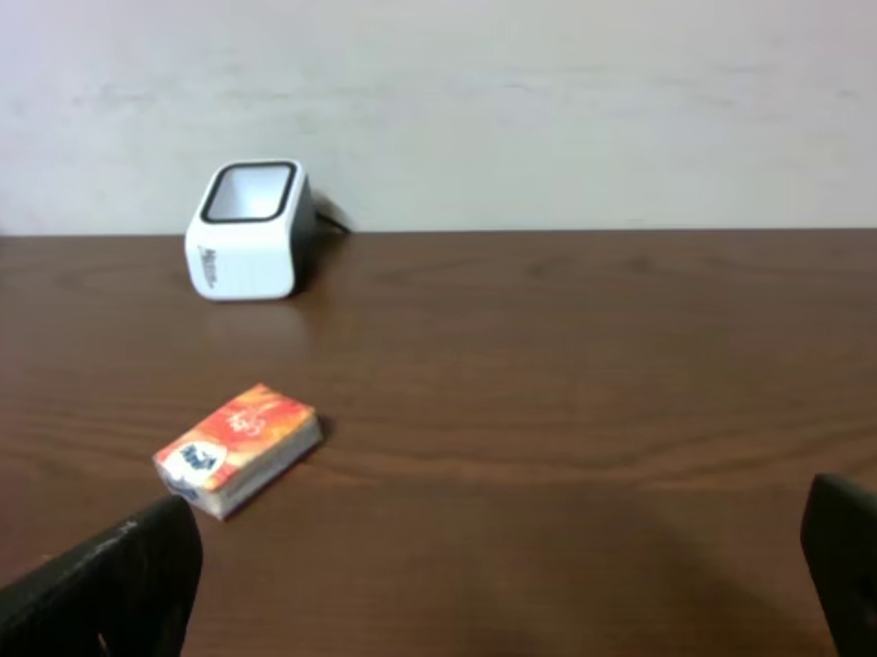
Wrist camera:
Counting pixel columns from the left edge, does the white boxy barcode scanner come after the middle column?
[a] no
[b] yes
a
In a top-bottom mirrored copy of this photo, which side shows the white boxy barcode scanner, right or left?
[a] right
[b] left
b
